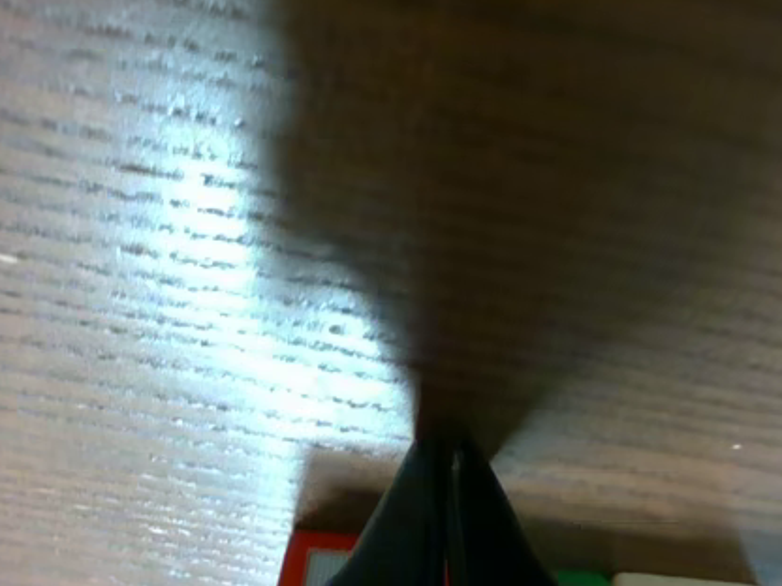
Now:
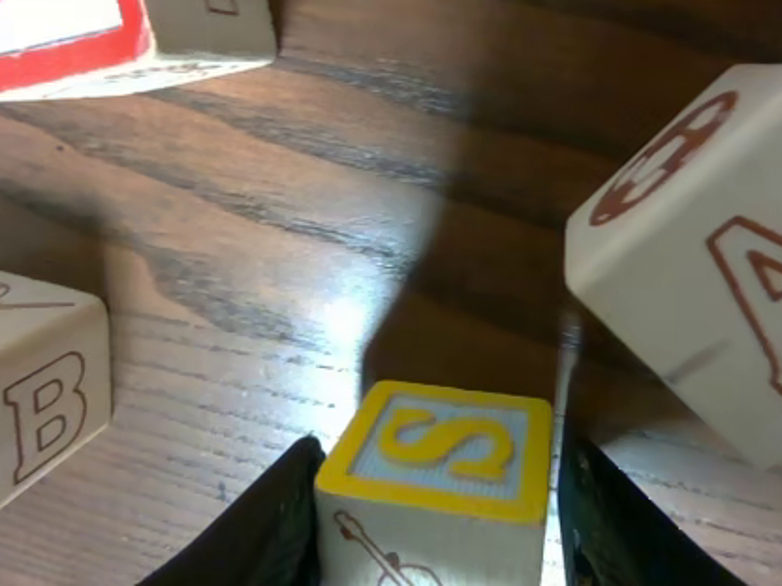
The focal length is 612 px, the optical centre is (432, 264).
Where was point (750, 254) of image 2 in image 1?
out of view
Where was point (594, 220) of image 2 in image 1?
out of view
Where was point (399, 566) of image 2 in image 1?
out of view
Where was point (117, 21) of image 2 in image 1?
out of view
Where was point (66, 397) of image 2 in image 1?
out of view
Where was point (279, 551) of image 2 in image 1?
on the gripper
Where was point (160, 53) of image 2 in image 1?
out of view
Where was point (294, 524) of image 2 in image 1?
on the gripper
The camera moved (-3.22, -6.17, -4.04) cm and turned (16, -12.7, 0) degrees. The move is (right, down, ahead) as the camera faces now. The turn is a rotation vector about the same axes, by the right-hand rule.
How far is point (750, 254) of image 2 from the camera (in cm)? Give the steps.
Same point in image 1: out of view, so can't triangulate
Depth ≈ 5.7 cm
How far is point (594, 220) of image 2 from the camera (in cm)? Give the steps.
Same point in image 1: out of view, so can't triangulate
Depth ≈ 7.2 cm
